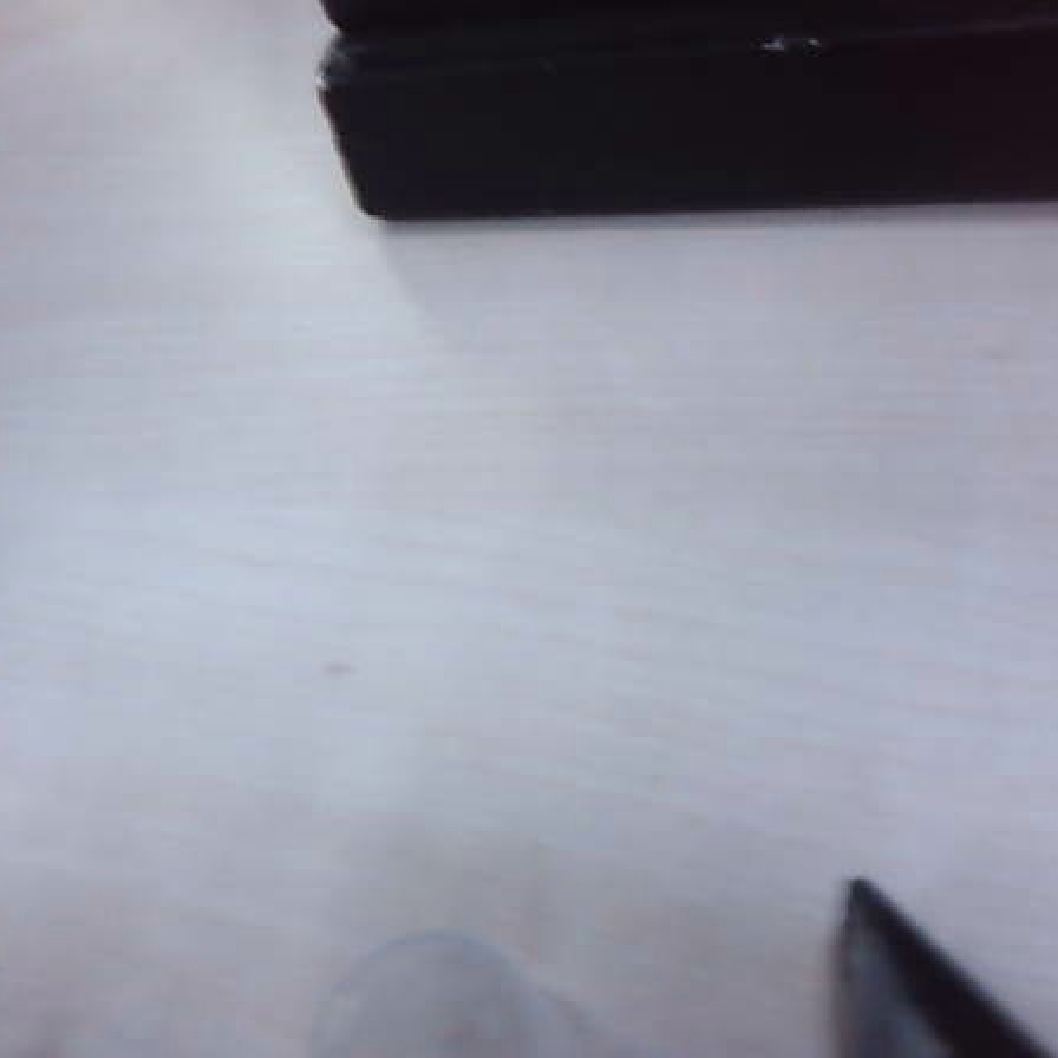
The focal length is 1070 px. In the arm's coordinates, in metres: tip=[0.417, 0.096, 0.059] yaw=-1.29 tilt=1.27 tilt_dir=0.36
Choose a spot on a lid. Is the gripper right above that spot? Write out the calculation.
Lid: pixel (435, 1000)
Going straight down, the gripper lands at: (481, 980)
Offset right in the image ≈ -0.005 m
Offset up in the image ≈ -0.002 m
Image right, in the arm's axes = (cos(yaw), sin(yaw)) = (cos(-1.29), sin(-1.29)) = (0.277, -0.961)
Image up, in the arm's axes = (-sin(yaw), cos(yaw)) = (0.961, 0.277)
Move = offset right × image right + offset up × image up = -0.005 × (0.277, -0.961) + (-0.002) × (0.961, 0.277) = (-0.003, 0.004) m
Target = tip + move = (0.417, 0.096) + (-0.003, 0.004) = (0.414, 0.100) m
Distance to move = √((-0.003)² + 0.004²) = 0.005 m
Lined up (within 0.02 m)? 0.005 < 0.02, so yes
